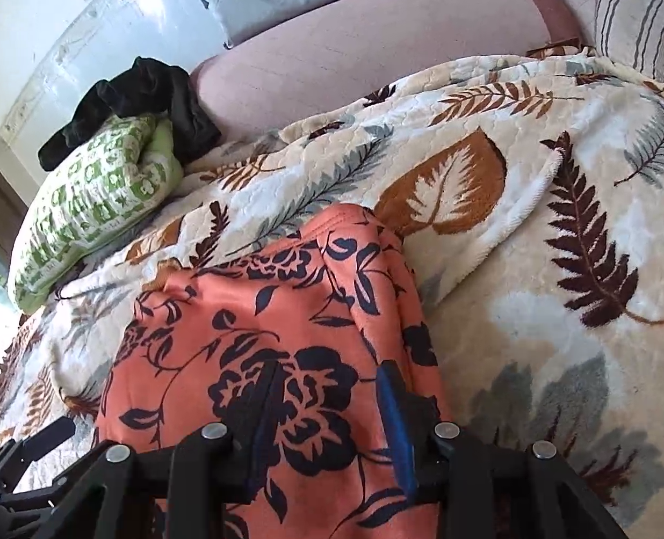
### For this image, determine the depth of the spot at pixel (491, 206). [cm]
About 24.2 cm.

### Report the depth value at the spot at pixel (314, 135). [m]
It's 0.475 m away.

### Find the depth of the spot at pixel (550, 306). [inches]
It's about 6.5 in away.

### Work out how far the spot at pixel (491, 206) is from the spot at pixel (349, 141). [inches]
That's roughly 8.6 in.

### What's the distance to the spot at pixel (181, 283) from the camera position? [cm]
About 25.7 cm from the camera.

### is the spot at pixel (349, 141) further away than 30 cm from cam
yes

